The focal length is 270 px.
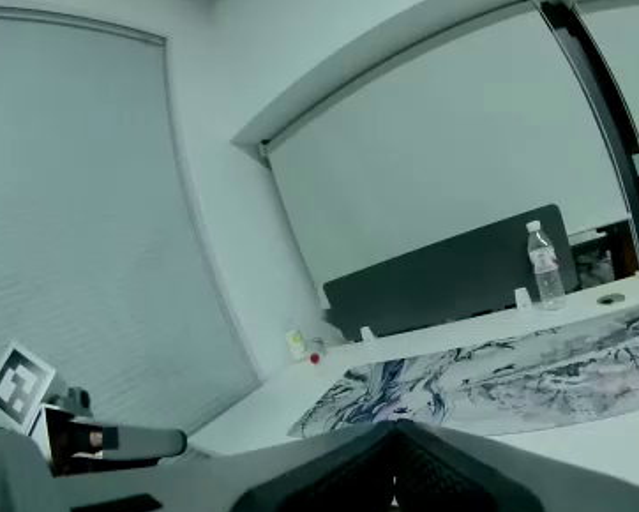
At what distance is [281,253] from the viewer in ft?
4.110

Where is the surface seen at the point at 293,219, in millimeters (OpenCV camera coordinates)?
(-119, -165, 1259)

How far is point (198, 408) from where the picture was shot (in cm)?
77.3

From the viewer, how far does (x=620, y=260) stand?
26.54 inches

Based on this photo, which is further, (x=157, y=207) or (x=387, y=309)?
(x=157, y=207)

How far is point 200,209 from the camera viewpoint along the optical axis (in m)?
1.021

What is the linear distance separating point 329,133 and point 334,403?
39.37 inches

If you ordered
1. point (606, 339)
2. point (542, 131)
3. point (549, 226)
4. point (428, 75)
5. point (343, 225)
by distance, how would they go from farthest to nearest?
point (343, 225)
point (428, 75)
point (542, 131)
point (549, 226)
point (606, 339)

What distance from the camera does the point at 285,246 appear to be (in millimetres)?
1283

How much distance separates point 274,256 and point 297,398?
667 millimetres

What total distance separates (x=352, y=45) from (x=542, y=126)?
2.332 ft

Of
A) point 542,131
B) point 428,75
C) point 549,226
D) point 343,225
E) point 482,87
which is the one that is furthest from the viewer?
point 343,225

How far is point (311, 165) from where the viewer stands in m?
1.165

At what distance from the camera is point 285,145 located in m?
1.241

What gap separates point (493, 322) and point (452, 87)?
2.627ft

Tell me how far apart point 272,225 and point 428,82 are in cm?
87.3

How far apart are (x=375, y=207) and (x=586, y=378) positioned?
2.878 feet

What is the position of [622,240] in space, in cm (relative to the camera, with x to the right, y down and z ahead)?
(109.5, -9.5, 59.2)

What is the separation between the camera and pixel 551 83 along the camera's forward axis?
1.909ft

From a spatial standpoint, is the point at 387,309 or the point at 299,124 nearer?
the point at 387,309

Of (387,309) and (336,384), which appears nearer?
(336,384)

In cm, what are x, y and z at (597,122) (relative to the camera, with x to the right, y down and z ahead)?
(82.2, -46.5, 51.2)

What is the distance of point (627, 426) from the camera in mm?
129
